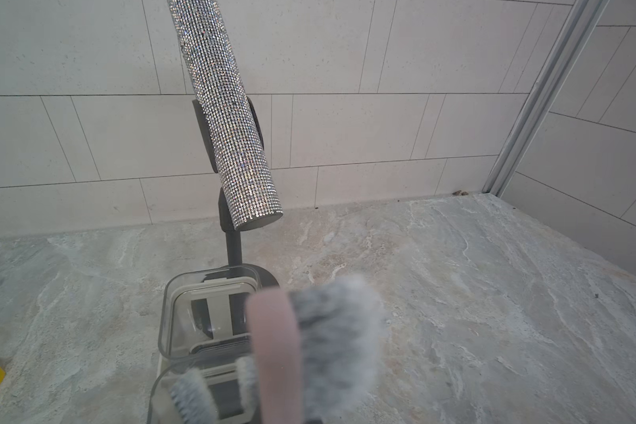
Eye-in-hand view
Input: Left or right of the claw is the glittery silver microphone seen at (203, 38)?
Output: Left
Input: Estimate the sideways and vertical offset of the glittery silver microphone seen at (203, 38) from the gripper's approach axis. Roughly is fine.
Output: Left: 6 cm; up: 12 cm
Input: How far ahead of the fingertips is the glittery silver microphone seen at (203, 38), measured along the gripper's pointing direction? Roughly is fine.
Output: 17 cm
